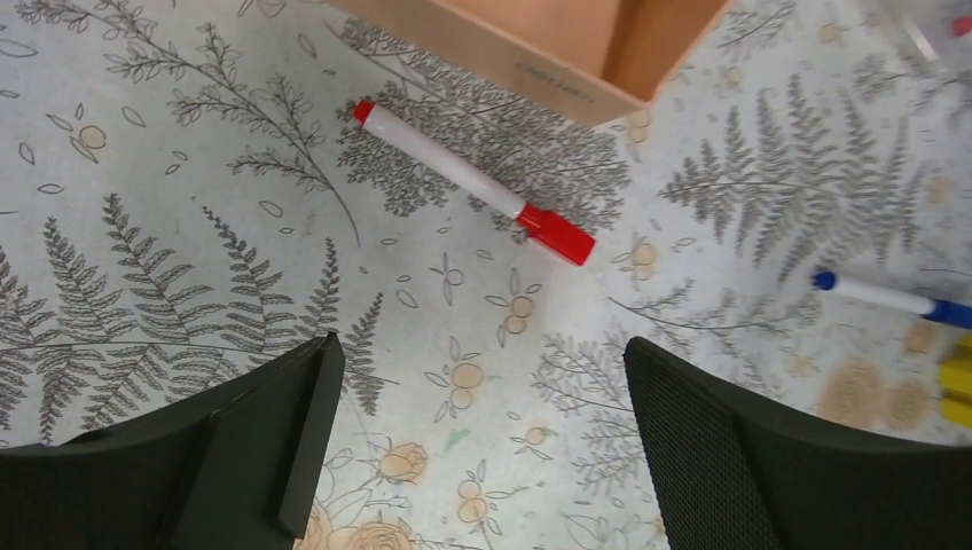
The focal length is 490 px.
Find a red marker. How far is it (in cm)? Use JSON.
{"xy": [551, 229], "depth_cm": 19.5}
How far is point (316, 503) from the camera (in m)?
0.196
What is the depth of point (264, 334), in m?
0.183
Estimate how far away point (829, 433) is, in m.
0.073
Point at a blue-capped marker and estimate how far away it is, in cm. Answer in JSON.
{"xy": [946, 312], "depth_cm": 25.8}
